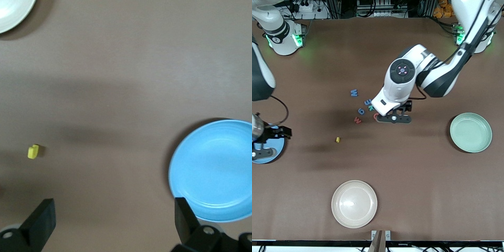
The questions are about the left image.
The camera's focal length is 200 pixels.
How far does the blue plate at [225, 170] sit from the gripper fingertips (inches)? The blue plate at [225, 170] is 11.3 inches away.
